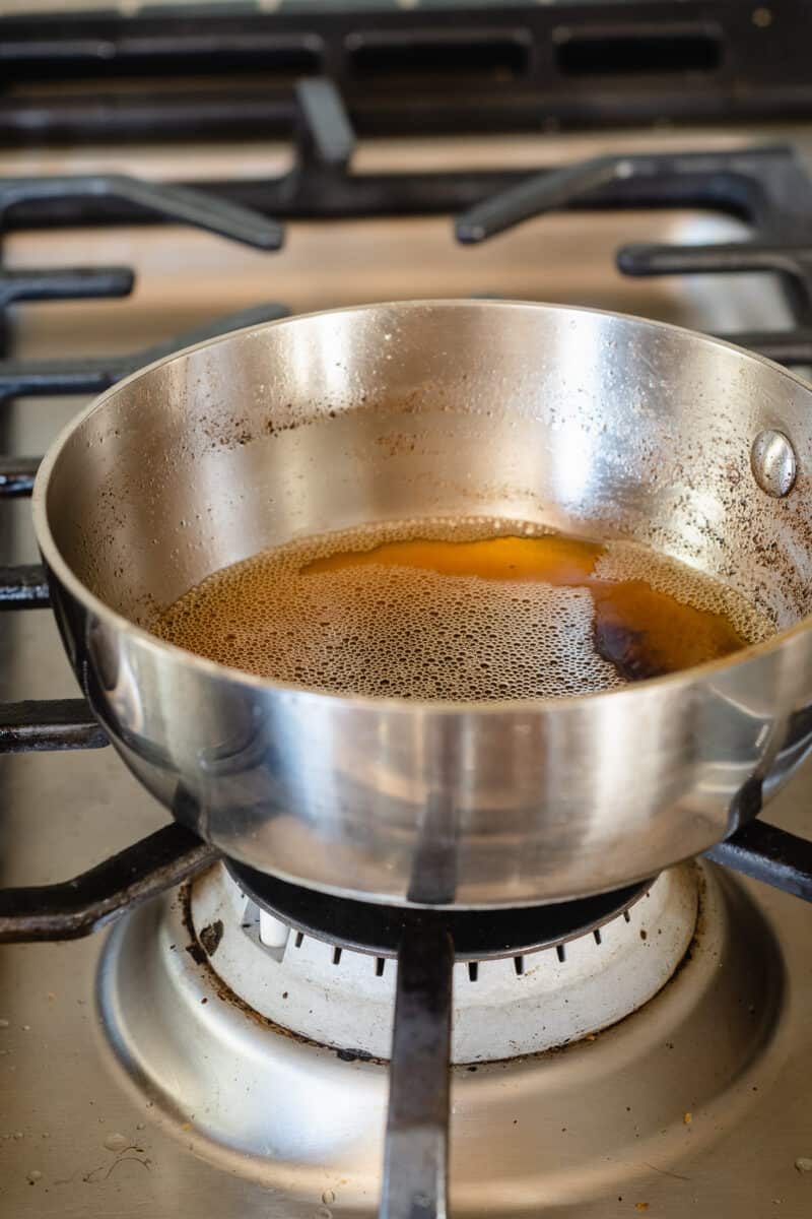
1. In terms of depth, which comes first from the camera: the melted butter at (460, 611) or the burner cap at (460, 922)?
For the melted butter at (460, 611) versus the burner cap at (460, 922), closer to the camera is the burner cap.
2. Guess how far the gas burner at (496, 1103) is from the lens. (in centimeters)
The camera is separated from the gas burner at (496, 1103) by 40.7cm.
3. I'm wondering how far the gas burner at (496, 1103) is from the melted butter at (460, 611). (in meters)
The direct distance between the melted butter at (460, 611) and the gas burner at (496, 1103) works out to 0.145m.
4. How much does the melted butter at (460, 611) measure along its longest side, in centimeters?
Taking its longest dimension, the melted butter at (460, 611) measures about 14.9cm.
